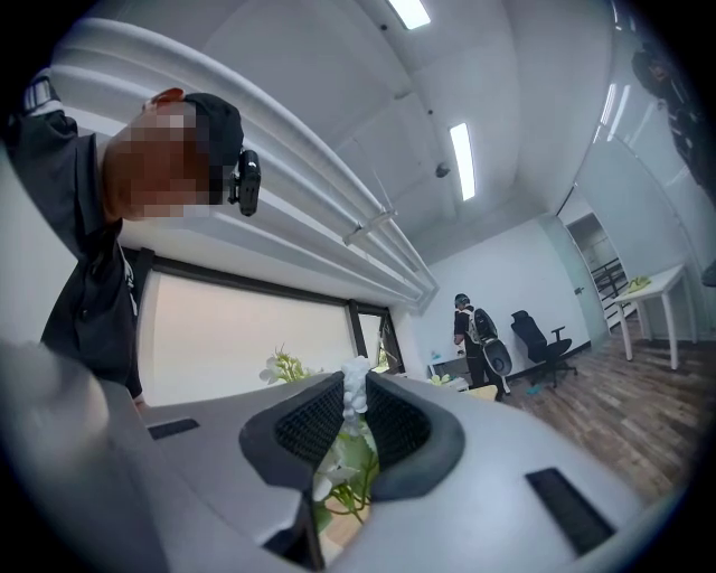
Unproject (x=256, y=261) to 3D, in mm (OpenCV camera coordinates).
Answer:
(-541, -131, 824)

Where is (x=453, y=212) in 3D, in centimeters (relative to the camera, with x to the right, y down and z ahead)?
(177.8, -136.2, 272.7)

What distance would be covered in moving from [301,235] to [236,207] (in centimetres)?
42.8

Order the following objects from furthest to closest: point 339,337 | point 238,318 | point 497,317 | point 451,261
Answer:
point 451,261
point 497,317
point 339,337
point 238,318

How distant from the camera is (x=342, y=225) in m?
1.010

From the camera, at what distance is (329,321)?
1.491 meters

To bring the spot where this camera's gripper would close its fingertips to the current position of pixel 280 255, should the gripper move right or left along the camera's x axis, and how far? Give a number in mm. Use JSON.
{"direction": "left", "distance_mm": 418}

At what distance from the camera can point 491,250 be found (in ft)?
7.935

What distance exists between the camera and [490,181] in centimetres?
213.7

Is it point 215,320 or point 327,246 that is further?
point 327,246

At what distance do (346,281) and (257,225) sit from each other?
0.737m

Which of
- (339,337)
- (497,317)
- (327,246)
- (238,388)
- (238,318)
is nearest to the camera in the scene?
(238,388)

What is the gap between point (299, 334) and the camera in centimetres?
118.2

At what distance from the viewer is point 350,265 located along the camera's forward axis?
1.527 metres

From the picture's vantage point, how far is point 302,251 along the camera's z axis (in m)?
1.050

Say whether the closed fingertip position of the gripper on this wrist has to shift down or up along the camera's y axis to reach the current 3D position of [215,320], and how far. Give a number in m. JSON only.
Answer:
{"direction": "down", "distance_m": 0.137}

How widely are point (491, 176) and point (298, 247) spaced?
3159mm

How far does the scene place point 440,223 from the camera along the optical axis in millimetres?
2979

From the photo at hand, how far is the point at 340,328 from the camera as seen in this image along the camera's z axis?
62.11 inches

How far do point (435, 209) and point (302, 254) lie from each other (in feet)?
8.513

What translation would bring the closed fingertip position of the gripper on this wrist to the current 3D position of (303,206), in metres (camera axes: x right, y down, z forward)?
(-0.272, -0.466, 0.702)

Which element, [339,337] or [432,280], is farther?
[432,280]

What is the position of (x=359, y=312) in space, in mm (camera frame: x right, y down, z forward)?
(25, 308, 1893)

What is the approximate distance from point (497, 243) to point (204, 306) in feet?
12.238

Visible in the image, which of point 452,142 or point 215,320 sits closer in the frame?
point 215,320

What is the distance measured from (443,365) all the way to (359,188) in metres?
2.558

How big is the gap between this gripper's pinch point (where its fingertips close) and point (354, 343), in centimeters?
159.1
